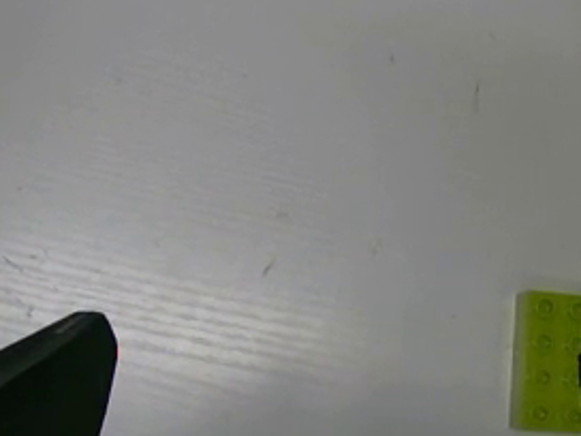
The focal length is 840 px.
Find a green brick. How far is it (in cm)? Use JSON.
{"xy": [550, 319], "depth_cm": 38.5}
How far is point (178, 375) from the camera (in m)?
0.38
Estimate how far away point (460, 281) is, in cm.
40.2
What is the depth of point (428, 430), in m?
0.39
